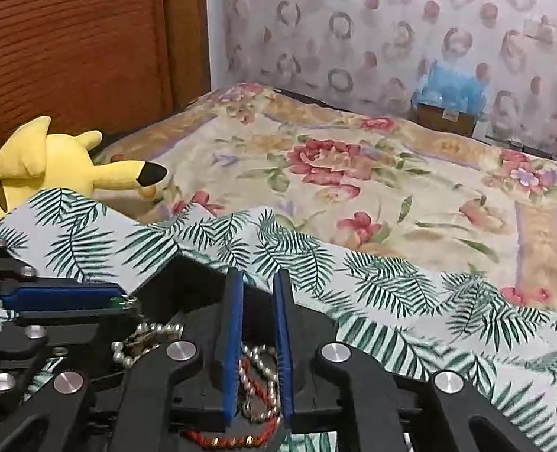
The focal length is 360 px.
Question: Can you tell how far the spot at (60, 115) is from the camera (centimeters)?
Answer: Close to 91.3 cm.

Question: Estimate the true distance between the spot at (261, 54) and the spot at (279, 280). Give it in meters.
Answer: My estimate is 2.210 m.

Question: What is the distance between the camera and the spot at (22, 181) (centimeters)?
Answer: The spot at (22, 181) sits about 59.6 cm away.

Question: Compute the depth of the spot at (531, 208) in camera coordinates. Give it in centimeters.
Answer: Approximately 87.3 cm.

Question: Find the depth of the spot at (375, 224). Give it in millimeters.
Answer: The camera is 828 mm from the spot at (375, 224).

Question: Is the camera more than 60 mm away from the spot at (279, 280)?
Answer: Yes

